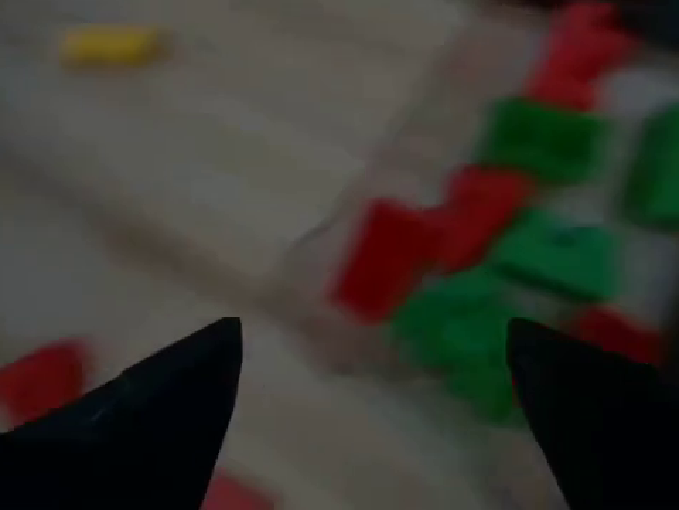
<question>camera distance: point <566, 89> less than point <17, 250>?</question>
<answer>Yes.</answer>
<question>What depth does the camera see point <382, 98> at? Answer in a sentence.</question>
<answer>The distance from the camera to point <382, 98> comes out to 12.4 inches.</answer>
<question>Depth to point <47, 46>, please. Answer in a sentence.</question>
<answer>The camera sees point <47, 46> at a depth of 14.8 inches.</answer>
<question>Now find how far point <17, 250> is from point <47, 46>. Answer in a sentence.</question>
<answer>Point <47, 46> and point <17, 250> sit about 6.7 inches from each other.</answer>
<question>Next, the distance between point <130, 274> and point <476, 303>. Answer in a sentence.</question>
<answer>Between point <130, 274> and point <476, 303>, the distance is 9.5 inches.</answer>
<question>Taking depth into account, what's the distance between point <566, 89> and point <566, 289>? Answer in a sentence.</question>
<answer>A string stretched from point <566, 89> to point <566, 289> would measure 4.5 inches.</answer>
